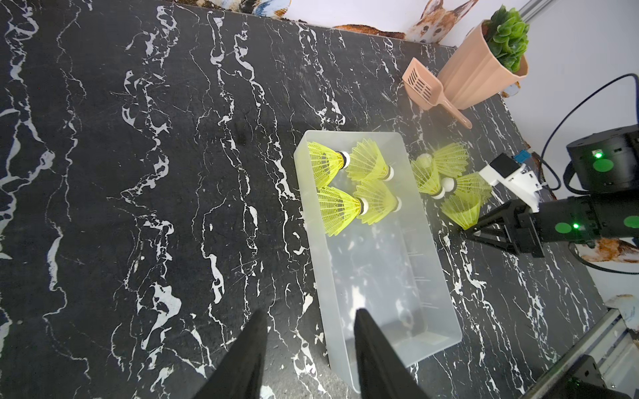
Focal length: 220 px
[INFO] the frosted translucent storage box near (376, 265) L-R distance from jaws: Right 10cm
[INFO] fingertip distance (the pinched shuttlecock near (367, 168)): 27cm
[INFO] camera range to the frosted translucent storage box: 34cm
